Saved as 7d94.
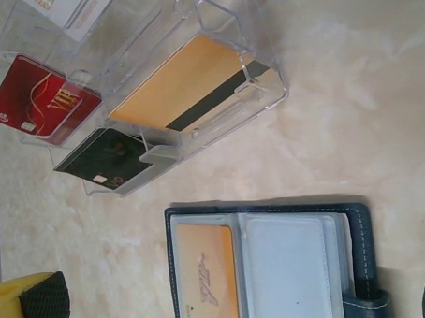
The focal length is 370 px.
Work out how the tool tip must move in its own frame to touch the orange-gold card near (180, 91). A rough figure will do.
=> Shift 0.04 meters to the left, 0.01 meters up and 0.14 meters forward.
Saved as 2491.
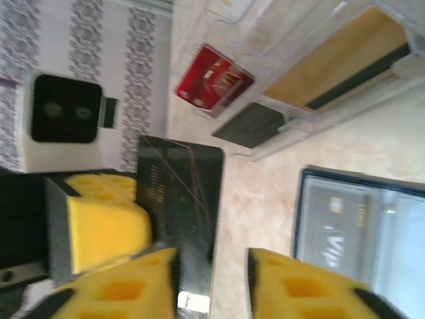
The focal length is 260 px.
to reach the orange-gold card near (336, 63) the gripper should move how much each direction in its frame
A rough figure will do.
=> About 0.08 meters to the right, 0.06 meters up and 0.11 meters forward.
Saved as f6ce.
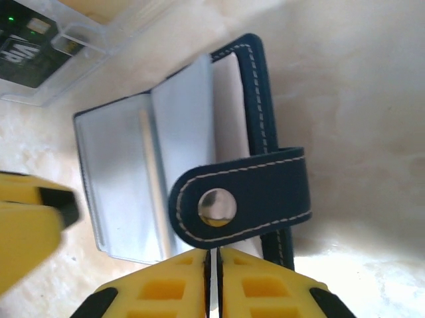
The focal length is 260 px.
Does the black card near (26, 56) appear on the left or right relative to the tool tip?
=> left
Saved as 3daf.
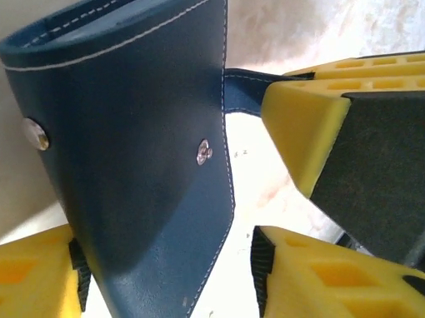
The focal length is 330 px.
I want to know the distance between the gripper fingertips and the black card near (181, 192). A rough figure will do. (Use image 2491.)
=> That's about 0.03 meters.
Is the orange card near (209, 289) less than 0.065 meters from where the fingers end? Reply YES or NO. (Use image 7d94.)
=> NO
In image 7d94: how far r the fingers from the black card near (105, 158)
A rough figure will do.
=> 0.21 meters from the fingertips.
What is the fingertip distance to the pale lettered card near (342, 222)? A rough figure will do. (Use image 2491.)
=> About 0.13 meters from the pale lettered card near (342, 222).
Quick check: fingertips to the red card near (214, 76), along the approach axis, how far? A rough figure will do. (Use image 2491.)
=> 0.19 meters more.
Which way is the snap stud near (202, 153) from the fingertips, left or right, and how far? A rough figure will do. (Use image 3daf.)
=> I'd say 0.01 meters to the right.
